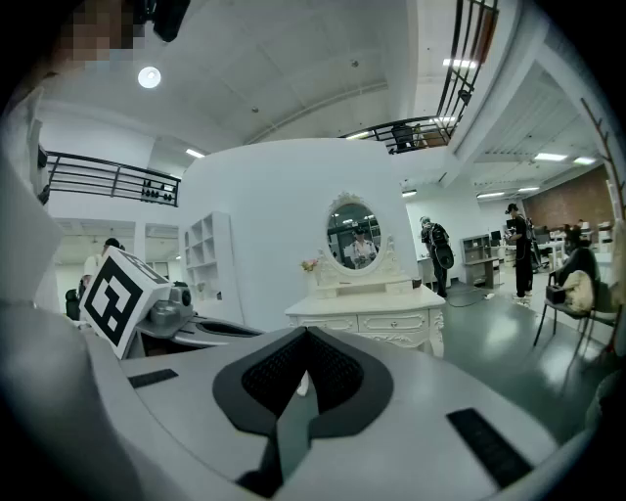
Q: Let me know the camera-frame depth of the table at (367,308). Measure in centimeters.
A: Roughly 76.7cm from the viewpoint.
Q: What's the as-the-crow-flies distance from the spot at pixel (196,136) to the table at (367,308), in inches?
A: About 199.1in.
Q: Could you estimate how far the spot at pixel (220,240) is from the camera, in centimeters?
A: Depth: 168.0cm.
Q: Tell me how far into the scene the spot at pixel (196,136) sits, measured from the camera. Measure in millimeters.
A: Close to 2645mm.
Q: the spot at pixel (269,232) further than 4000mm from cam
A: No.
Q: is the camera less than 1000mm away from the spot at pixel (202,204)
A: No.
